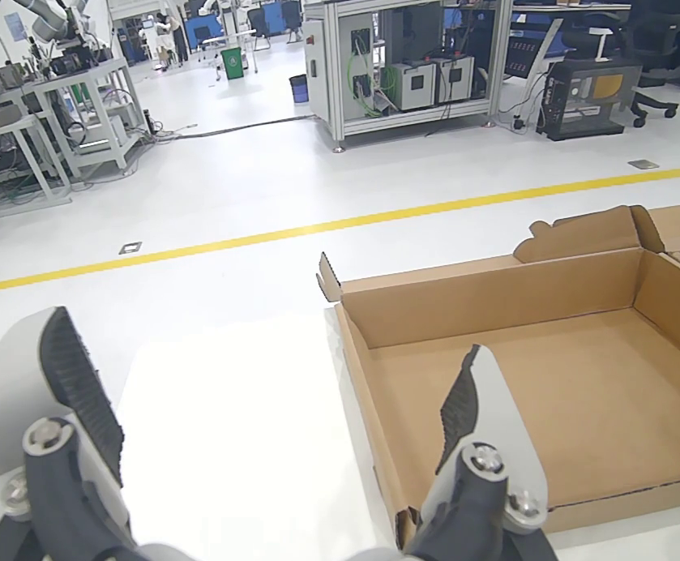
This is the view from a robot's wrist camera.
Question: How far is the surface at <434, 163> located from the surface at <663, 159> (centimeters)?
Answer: 127.5 cm

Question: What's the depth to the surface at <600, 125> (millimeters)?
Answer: 2881 mm

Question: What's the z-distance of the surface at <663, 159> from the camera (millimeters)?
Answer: 2532 mm

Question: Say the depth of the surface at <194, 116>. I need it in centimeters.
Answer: 436.7 cm

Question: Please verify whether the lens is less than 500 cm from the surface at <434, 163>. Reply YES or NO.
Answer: YES

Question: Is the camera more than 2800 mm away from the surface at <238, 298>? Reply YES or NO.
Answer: NO

